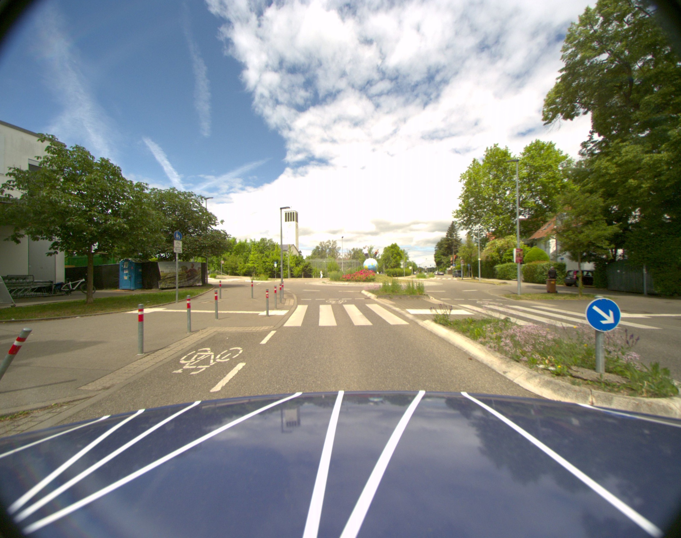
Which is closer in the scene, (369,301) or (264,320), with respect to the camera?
(264,320)

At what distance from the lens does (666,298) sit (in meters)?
12.3

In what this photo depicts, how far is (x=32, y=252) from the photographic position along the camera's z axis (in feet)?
49.7

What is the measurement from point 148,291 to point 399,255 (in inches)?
2417

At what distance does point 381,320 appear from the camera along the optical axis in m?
7.74

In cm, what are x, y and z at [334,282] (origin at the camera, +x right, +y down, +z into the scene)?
(-80, 123, 2742)

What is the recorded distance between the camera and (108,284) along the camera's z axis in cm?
1765

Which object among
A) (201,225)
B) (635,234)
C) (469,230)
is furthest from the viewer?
(469,230)

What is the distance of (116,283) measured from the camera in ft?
57.1

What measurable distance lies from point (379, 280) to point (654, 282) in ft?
62.5

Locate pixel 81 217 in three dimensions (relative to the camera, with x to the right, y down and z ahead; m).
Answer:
(-9.91, -2.06, 9.08)

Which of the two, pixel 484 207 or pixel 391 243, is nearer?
pixel 484 207

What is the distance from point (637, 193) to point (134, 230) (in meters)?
24.2

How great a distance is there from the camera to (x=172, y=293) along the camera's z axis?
1504 centimetres

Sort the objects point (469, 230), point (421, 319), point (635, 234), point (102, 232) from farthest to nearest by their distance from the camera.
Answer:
1. point (469, 230)
2. point (635, 234)
3. point (102, 232)
4. point (421, 319)

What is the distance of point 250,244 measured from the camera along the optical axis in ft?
184

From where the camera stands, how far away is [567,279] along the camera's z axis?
21.3m

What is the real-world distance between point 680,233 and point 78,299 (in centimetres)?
3098

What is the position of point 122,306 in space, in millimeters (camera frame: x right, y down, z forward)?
(-9598, 1511, 10454)

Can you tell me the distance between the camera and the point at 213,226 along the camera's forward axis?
20.6 m

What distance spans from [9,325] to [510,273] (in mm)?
41496

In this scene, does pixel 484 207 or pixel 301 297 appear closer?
pixel 301 297

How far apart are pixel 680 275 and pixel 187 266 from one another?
28.9m
